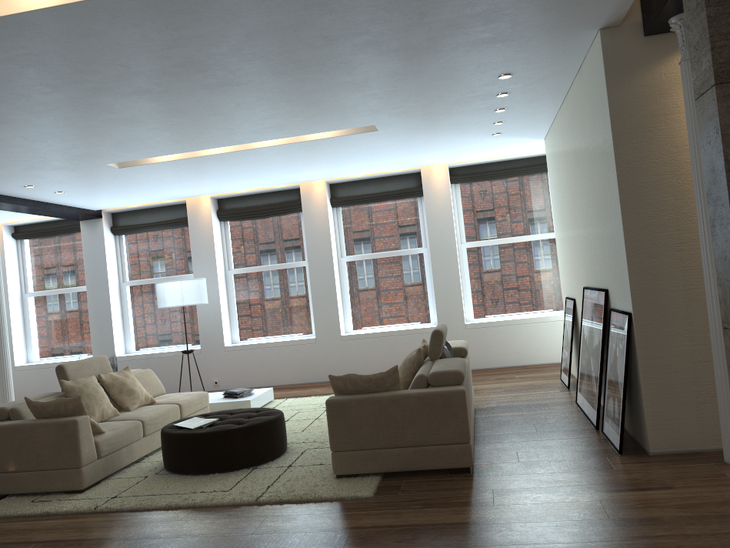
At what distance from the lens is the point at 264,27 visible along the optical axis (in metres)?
4.13

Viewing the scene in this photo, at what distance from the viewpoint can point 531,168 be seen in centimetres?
996

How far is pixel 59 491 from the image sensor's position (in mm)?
5352

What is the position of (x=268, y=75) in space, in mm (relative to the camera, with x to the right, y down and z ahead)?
(-720, -1472, 5046)

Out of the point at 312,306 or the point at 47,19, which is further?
the point at 312,306

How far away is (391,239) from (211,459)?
5702mm

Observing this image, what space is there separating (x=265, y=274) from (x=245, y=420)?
17.0 feet

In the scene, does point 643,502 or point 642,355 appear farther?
point 642,355

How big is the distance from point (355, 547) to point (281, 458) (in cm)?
215

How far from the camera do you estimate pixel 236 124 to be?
6.34m

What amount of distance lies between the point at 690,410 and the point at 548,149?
4.53 metres

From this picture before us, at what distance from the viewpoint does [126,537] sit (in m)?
4.15

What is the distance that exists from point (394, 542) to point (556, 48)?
12.1 ft

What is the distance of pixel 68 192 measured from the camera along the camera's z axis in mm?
8892

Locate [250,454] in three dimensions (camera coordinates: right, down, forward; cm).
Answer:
(-92, 144, 545)

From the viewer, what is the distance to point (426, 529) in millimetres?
3784

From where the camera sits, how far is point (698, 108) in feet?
9.82

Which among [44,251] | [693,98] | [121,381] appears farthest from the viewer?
[44,251]

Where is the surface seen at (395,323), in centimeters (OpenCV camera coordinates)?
(46, 76, 1041)

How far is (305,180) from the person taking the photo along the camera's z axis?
9.95m

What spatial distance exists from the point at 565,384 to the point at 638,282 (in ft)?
10.7

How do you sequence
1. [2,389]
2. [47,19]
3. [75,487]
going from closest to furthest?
[47,19] < [75,487] < [2,389]

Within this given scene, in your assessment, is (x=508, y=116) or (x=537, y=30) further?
(x=508, y=116)
